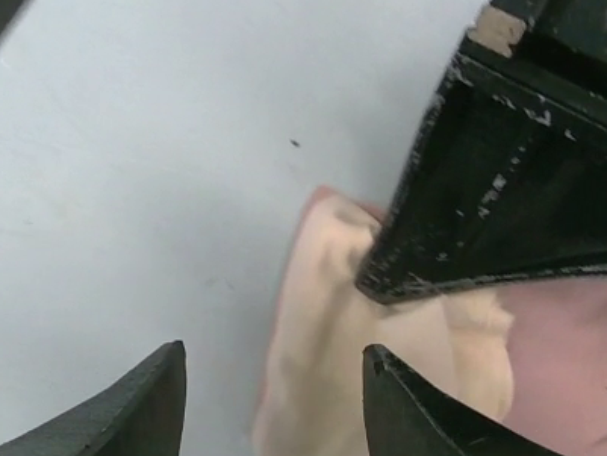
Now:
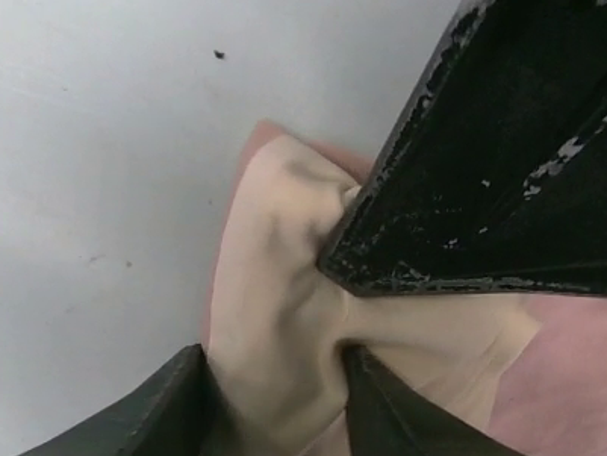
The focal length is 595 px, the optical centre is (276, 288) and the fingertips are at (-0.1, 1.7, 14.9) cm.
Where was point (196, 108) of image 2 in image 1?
[278, 178]
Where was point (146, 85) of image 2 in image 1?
[246, 164]
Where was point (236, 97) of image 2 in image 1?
[305, 171]
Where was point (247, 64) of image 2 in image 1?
[311, 149]
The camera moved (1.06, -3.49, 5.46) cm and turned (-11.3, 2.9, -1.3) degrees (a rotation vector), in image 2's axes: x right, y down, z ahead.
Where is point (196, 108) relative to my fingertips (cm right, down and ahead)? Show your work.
Match in image 1: (278, 178)
Lens distortion: small
With the camera's turn undone = (278, 178) rotated by (11.3, -2.9, 1.3) degrees = (251, 50)
Disparity in y = 50 - 108 = -58 px
Pixels from centre = 50 - 288 = -238 px
Depth = (focal length · move down - pixels from centre · move ahead) / disparity = (595 · (-3.49) - (-238) · 5.46) / (-58) = (-2076.55 - (-1299.48)) / (-58) = -777.07 / (-58) = 13.4 cm
Right of the camera = (x - centre x) · depth / focal length = (196 - 276) · 13.4 / 595 = -1.8 cm
Down from the camera = (y - centre y) · depth / focal length = (108 - 288) · 13.4 / 595 = -4.1 cm
From the fingertips = (right, down, depth) - fingertips = (-1.8, -4.1, 13.4) - (-0.1, 1.7, 14.9) = (-1.7, -5.8, -1.5) cm
If I closed now, would that point be between the fingertips? no
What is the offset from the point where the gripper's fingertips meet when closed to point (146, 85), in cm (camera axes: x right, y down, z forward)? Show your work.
Match in image 1: (246, 164)
Lens distortion: small
With the camera's turn undone = (246, 164) rotated by (11.3, -2.9, 1.3) degrees = (217, 33)
Disparity in x = 217 - 146 = 71 px
Pixels from centre = 217 - 276 = -59 px
Depth = (focal length · move right - pixels from centre · move ahead) / disparity = (595 · 1.06 - (-59) · 5.46) / 71 = (630.7 - (-322.14)) / 71 = 952.84 / 71 = 13.4 cm
Right of the camera = (x - centre x) · depth / focal length = (146 - 276) · 13.4 / 595 = -2.9 cm
Down from the camera = (y - centre y) · depth / focal length = (85 - 288) · 13.4 / 595 = -4.6 cm
From the fingertips = (right, down, depth) - fingertips = (-2.9, -4.6, 13.4) - (-0.1, 1.7, 14.9) = (-2.8, -6.3, -1.5) cm
If I closed now, would that point be between the fingertips? no
